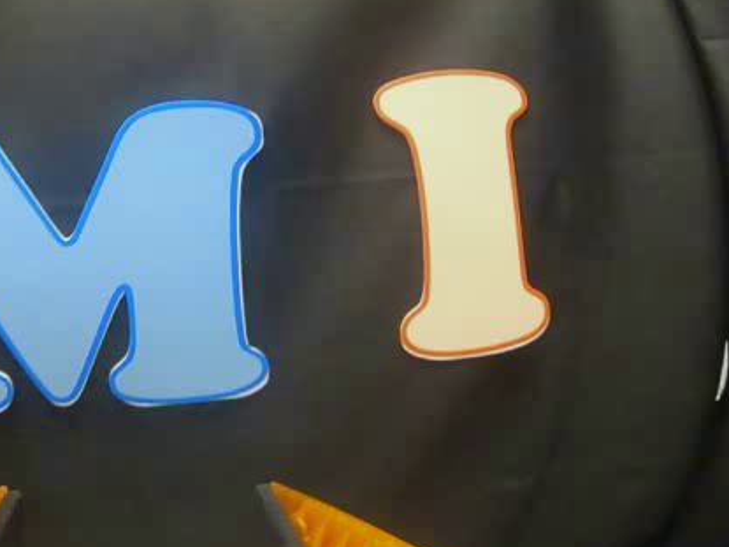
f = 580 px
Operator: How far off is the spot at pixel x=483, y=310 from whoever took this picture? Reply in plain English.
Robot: The spot at pixel x=483, y=310 sits 52.2cm from the camera.
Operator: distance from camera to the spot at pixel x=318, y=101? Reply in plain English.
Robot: The spot at pixel x=318, y=101 sits 46.1cm from the camera.
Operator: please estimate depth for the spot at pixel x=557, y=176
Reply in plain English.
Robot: Seen from the camera, the spot at pixel x=557, y=176 lies at a depth of 54.7cm.
